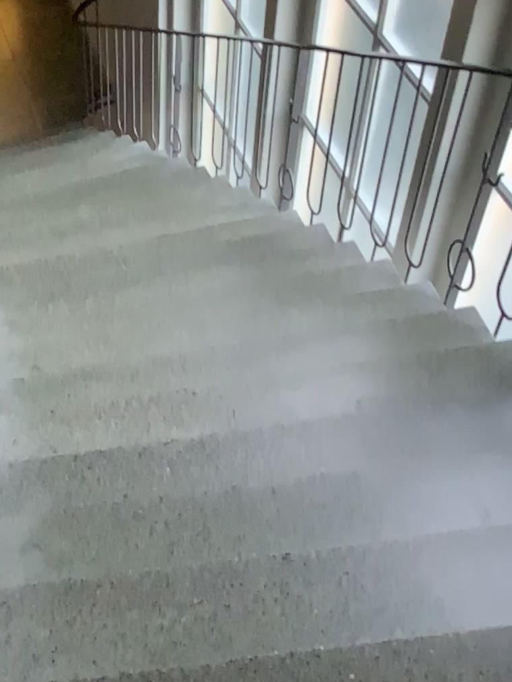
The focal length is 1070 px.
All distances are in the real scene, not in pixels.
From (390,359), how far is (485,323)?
0.53 meters

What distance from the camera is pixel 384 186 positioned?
4514 mm

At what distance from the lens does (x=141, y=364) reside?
11.0ft

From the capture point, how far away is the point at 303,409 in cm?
293

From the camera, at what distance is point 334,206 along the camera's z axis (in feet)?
15.9

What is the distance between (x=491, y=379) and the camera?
10.2ft

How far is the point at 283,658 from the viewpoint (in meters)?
1.81

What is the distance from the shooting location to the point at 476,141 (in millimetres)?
4003

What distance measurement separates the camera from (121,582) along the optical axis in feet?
6.91

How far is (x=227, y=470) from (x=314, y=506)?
280 millimetres

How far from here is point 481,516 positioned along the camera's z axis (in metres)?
2.34

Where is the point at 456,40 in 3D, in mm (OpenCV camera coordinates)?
(711, -1076, 3955)

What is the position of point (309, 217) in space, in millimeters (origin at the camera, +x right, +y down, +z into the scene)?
(244, -575, 5056)

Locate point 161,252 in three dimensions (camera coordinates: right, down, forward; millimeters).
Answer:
(-417, -391, 4758)
